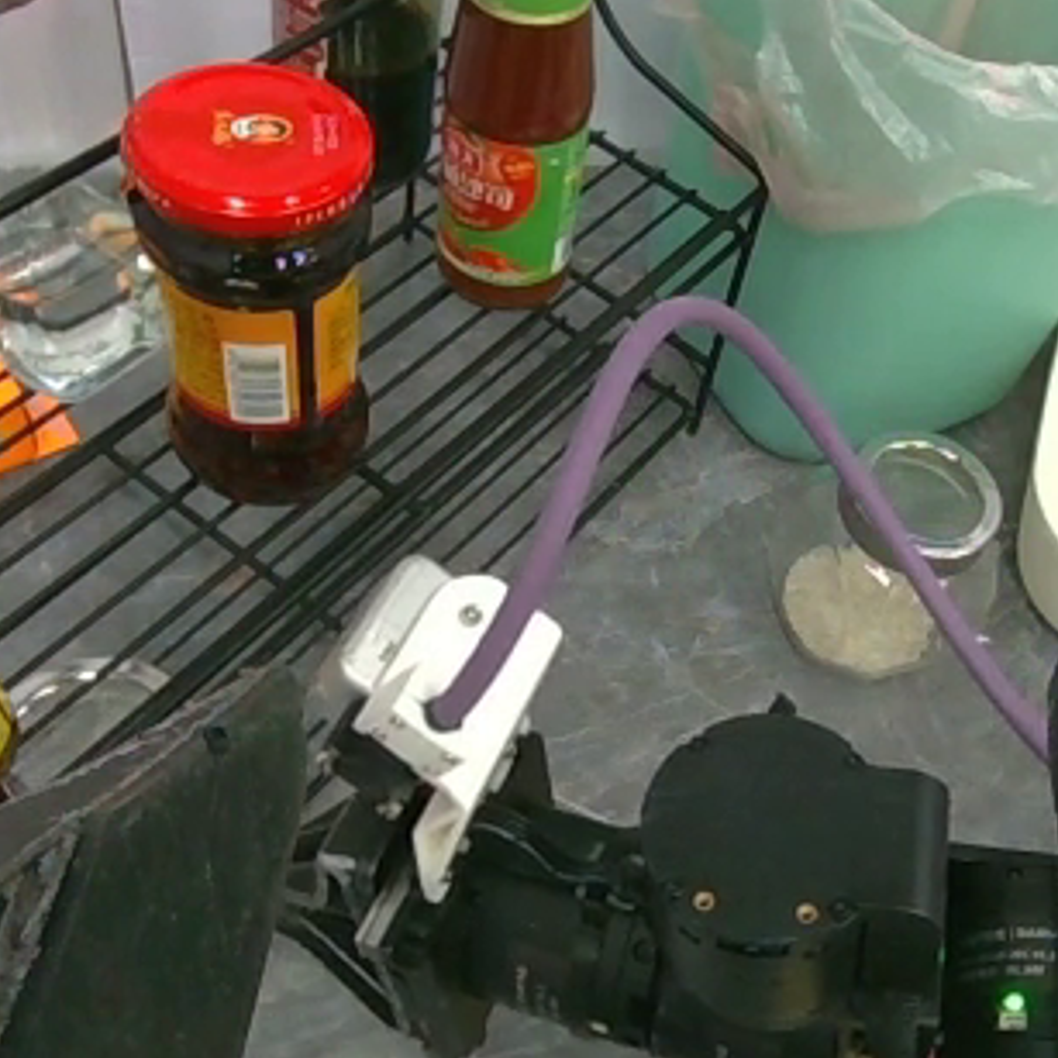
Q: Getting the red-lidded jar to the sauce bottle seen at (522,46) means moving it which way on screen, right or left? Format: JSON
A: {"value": "right"}
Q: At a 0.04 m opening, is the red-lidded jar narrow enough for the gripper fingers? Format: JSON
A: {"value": false}
